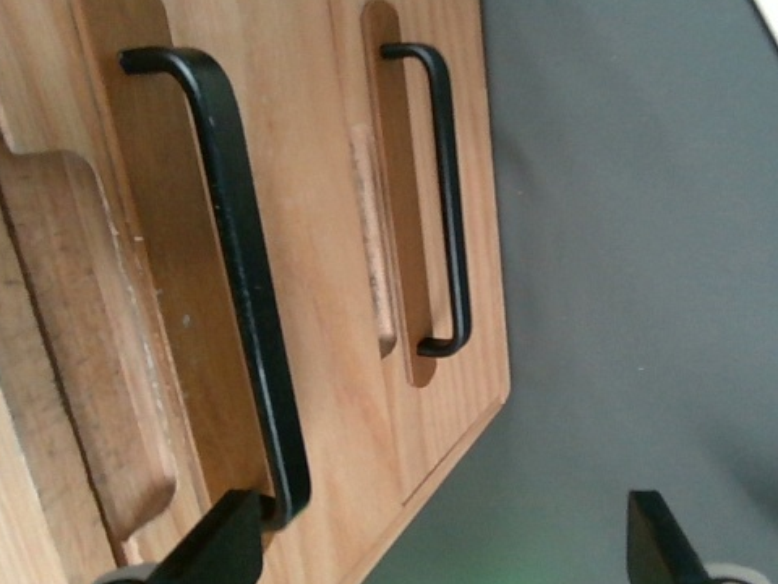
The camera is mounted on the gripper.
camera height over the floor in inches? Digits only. 16.5
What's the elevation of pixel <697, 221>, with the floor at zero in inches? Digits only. 0.0
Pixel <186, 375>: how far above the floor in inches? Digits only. 11.5
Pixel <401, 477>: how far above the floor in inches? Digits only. 6.8
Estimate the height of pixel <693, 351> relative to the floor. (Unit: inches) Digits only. 0.0
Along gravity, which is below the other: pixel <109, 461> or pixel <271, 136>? pixel <271, 136>
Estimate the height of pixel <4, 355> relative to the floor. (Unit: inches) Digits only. 13.4
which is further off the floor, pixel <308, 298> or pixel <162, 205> pixel <162, 205>
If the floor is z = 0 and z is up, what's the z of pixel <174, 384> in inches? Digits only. 11.7
